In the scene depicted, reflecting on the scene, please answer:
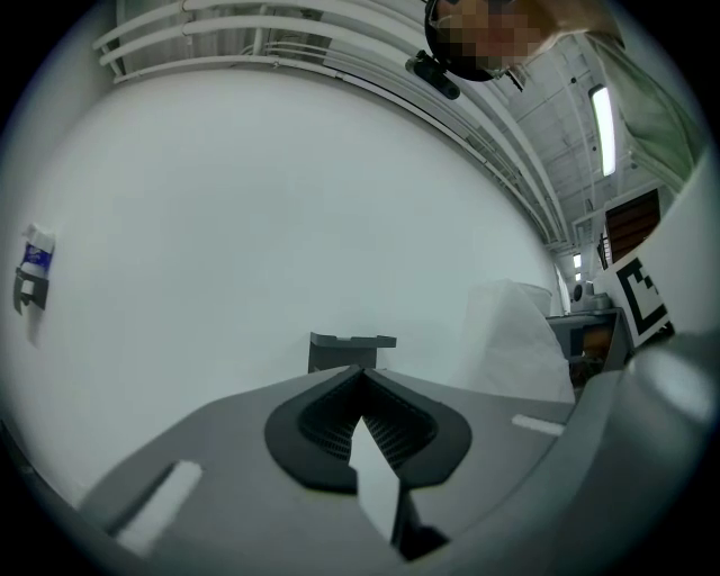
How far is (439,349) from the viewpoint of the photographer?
0.51 meters

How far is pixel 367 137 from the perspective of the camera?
604mm

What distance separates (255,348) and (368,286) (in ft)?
1.02

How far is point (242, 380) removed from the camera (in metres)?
0.29

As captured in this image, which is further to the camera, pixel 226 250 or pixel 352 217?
pixel 352 217

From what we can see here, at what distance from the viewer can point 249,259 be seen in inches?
13.70

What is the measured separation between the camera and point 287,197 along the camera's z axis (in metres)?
0.41

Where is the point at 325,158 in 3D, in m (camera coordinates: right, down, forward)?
(-0.121, -0.444, 0.493)

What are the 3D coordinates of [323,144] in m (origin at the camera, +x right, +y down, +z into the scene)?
(-0.137, -0.522, 0.504)

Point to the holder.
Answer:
[350, 348]

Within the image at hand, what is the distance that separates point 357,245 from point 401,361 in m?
0.35

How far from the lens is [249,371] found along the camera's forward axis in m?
0.30

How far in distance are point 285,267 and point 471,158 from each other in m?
1.50

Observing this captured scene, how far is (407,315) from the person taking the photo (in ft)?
1.59

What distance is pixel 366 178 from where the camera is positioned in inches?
21.15

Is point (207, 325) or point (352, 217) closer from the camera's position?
point (207, 325)

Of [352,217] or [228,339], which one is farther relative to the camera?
[352,217]

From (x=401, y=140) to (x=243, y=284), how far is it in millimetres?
946
